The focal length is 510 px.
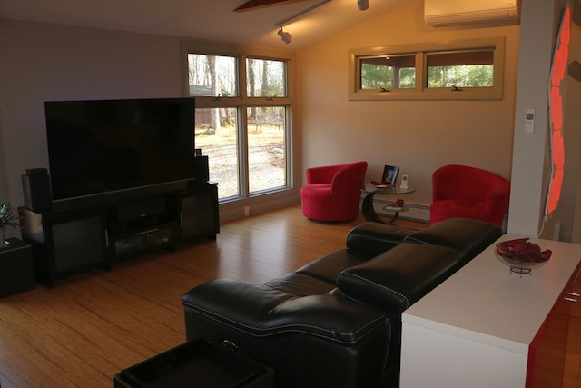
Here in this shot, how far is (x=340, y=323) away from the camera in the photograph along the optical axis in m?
1.87

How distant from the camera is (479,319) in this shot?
1669 mm

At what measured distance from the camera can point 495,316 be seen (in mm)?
1688

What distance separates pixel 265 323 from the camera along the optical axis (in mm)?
2068

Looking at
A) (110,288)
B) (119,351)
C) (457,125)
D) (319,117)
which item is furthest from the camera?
(319,117)

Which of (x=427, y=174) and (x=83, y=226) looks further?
(x=427, y=174)

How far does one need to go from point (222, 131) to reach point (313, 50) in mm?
1859

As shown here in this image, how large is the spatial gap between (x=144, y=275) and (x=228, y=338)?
258cm

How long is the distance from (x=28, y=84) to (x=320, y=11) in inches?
126

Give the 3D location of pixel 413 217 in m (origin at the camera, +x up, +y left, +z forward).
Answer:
(-0.30, -1.58, 6.59)

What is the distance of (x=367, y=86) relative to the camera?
6.93m

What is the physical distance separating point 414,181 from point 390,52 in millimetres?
1669

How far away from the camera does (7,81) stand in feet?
14.3

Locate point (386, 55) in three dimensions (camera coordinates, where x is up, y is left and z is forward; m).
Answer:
(1.79, -1.24, 6.63)

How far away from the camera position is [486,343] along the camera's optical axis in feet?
5.13

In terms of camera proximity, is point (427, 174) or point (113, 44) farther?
point (427, 174)

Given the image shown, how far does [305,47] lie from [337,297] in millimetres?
5749

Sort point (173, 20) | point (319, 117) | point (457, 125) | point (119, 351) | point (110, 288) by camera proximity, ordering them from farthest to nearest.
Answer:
point (319, 117)
point (457, 125)
point (173, 20)
point (110, 288)
point (119, 351)

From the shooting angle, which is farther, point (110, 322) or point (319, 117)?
point (319, 117)

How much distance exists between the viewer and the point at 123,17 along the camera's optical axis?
4.79 m

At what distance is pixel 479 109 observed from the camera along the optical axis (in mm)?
5941

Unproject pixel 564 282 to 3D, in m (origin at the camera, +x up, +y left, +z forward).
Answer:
(-0.35, -1.08, 2.03)

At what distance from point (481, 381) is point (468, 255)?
3.16ft
